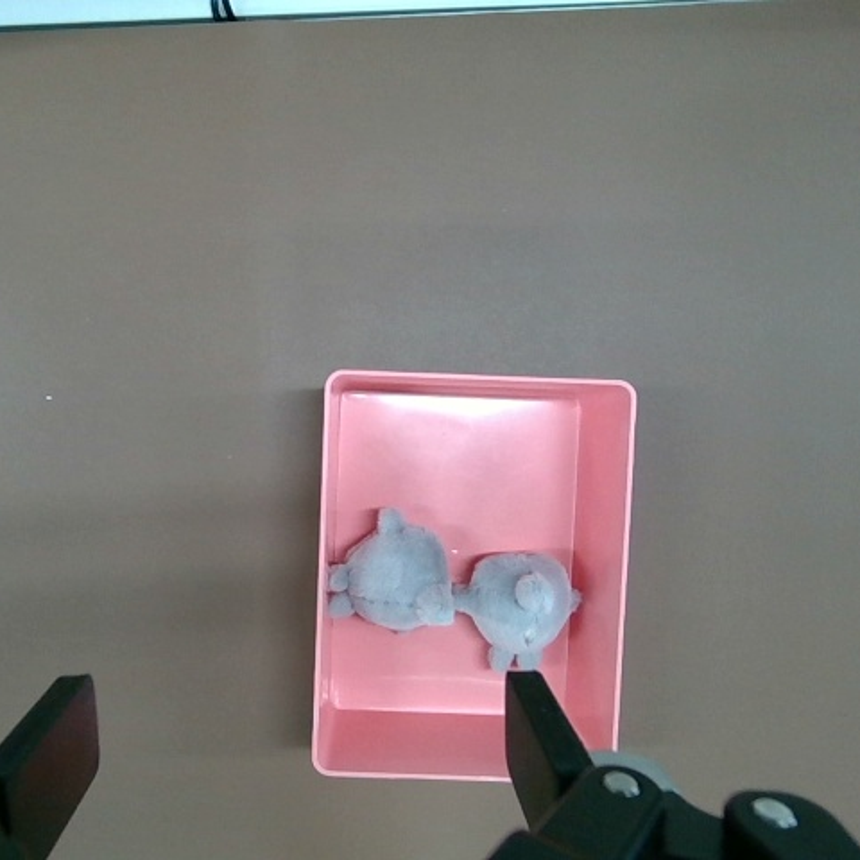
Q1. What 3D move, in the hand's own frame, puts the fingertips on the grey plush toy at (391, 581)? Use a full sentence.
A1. It's 5.2 centimetres to the right, 11.0 centimetres down and 40.1 centimetres forward.

